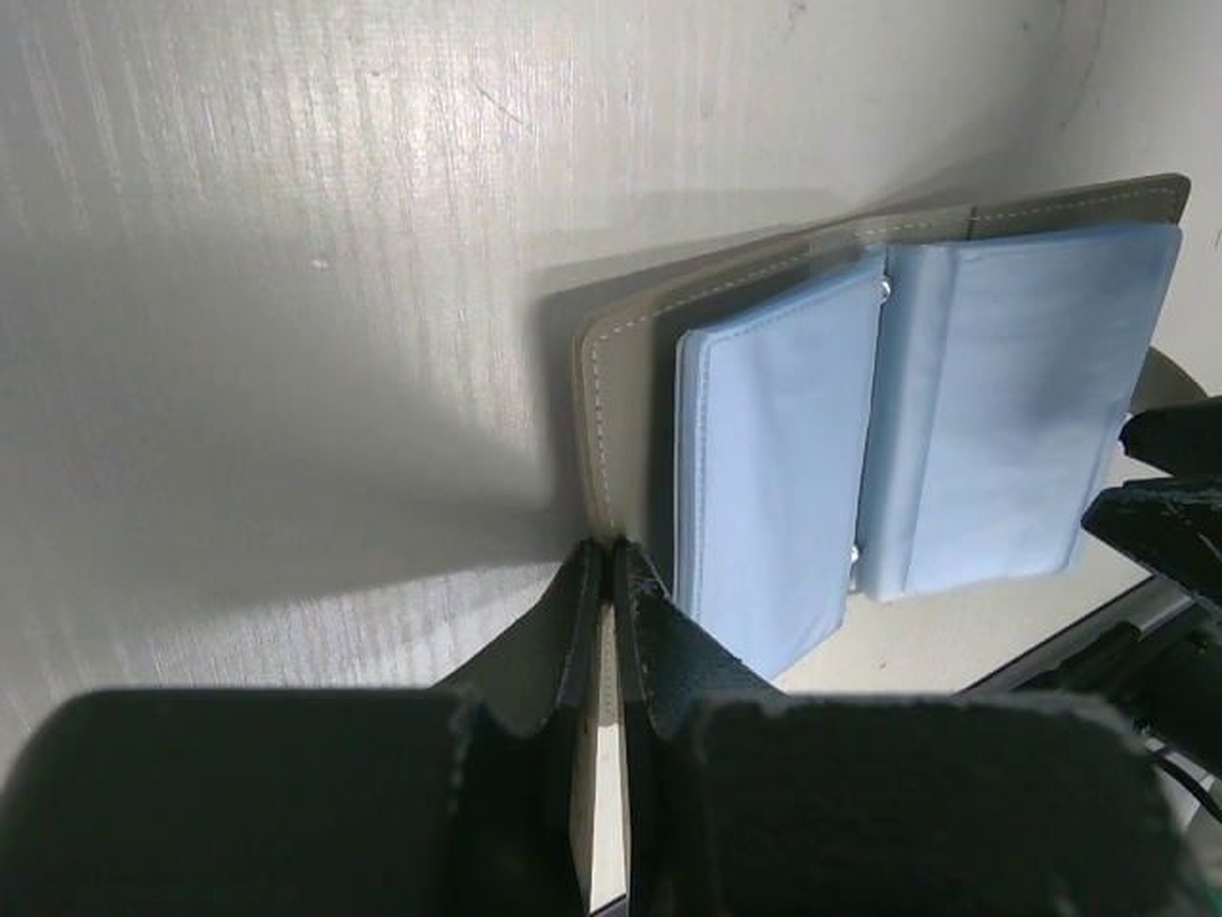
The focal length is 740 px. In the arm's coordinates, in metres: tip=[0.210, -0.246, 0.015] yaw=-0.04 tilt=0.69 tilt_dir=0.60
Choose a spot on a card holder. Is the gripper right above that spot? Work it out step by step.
Card holder: at (774, 381)
Spot straight below the gripper: (589, 548)
Offset right in the picture ≈ 0.035 m
Offset up in the picture ≈ 0.033 m
Picture right, in the arm's axes = (cos(yaw), sin(yaw)) = (cos(-0.04), sin(-0.04)) = (0.999, -0.040)
Picture up, in the arm's axes = (-sin(yaw), cos(yaw)) = (0.040, 0.999)
Move = offset right × picture right + offset up × picture up = 0.035 × (0.999, -0.040) + 0.033 × (0.040, 0.999) = (0.036, 0.032) m
Target = tip + move = (0.210, -0.246) + (0.036, 0.032) = (0.246, -0.214) m
Distance to move = √(0.036² + 0.032²) = 0.048 m
Lined up (within 0.02 m)? 0.048 ≥ 0.02, so no
